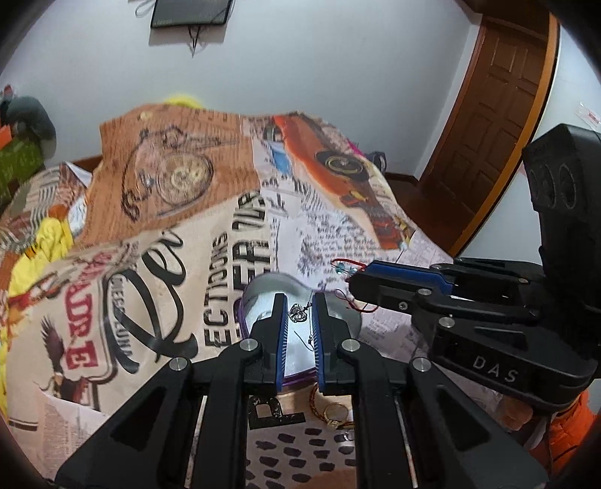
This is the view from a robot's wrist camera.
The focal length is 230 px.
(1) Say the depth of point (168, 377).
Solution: 0.056 meters, roughly.
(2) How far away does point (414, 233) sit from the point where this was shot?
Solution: Estimated at 0.352 meters.
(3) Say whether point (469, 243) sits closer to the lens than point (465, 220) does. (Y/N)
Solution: Y
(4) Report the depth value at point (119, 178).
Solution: The depth is 0.367 meters.
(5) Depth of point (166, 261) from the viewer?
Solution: It's roughly 0.226 meters from the lens.
